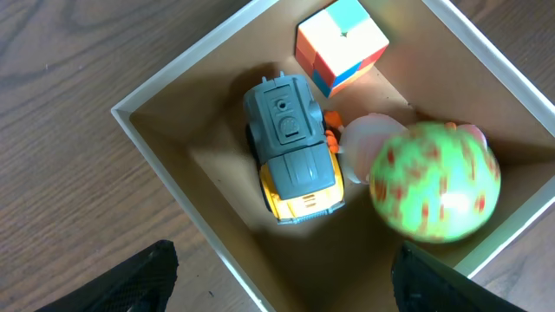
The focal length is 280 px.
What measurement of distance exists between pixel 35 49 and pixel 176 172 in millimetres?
228

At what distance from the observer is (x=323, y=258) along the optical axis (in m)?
0.237

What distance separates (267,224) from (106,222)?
0.141m

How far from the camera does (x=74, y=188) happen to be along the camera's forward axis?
0.814 feet

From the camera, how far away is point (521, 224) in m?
0.145

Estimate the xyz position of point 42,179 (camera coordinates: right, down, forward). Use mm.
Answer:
(-213, 21, 249)

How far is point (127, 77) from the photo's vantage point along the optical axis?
260 millimetres

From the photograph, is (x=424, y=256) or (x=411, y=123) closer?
(x=424, y=256)

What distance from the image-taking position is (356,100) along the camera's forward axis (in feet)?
0.827

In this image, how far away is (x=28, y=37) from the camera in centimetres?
26.6

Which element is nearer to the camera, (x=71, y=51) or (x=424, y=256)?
(x=424, y=256)

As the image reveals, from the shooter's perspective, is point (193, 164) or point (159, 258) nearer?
point (159, 258)

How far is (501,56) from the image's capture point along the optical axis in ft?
0.497

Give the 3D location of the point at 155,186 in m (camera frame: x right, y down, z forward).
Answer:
(-0.109, 0.026, 0.248)

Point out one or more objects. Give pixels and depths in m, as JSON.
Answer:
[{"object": "grey-and-yellow truck", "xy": [290, 147], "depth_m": 0.177}]

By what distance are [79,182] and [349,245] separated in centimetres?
24.3

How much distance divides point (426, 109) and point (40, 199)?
34.4 cm

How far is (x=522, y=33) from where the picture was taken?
0.863 ft
